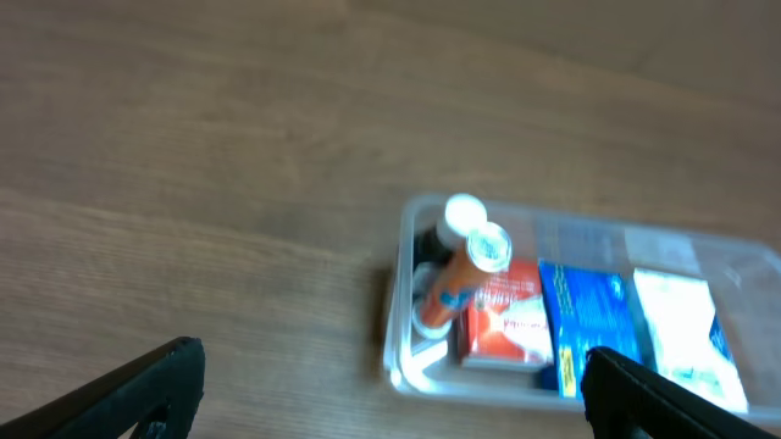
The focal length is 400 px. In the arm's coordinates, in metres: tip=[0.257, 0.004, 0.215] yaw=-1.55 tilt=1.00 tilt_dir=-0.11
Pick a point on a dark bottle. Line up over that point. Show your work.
Dark bottle: pixel (437, 242)
Going straight down, the gripper lands at: (324, 422)
Gap right in the picture ~ 0.062 m
Gap up in the picture ~ 0.110 m
Picture right, in the arm's axes = (cos(yaw), sin(yaw)) = (cos(-1.55), sin(-1.55)) = (0.021, -1.000)
Picture up, in the arm's axes = (-sin(yaw), cos(yaw)) = (1.000, 0.021)
Move = gap right * picture right + gap up * picture up = 0.062 * (0.021, -1.000) + 0.110 * (1.000, 0.021) = (0.111, -0.060) m
Target = tip + move = (0.257, 0.004) + (0.111, -0.060) = (0.368, -0.056) m
Distance to move = sqrt(0.111**2 + (-0.060)**2) = 0.126 m
Already lined up (within 0.02 m)? 0.126 >= 0.02, so no
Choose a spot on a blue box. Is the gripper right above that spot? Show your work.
Blue box: pixel (590, 317)
Going straight down, the gripper lands at: (324, 422)
Gap right in the picture ~ 0.212 m
Gap up in the picture ~ 0.082 m
Picture right, in the arm's axes = (cos(yaw), sin(yaw)) = (cos(-1.55), sin(-1.55)) = (0.021, -1.000)
Picture up, in the arm's axes = (-sin(yaw), cos(yaw)) = (1.000, 0.021)
Move = gap right * picture right + gap up * picture up = 0.212 * (0.021, -1.000) + 0.082 * (1.000, 0.021) = (0.086, -0.210) m
Target = tip + move = (0.257, 0.004) + (0.086, -0.210) = (0.343, -0.206) m
Distance to move = sqrt(0.086**2 + (-0.210)**2) = 0.227 m
Lined up (within 0.02 m)? 0.227 >= 0.02, so no
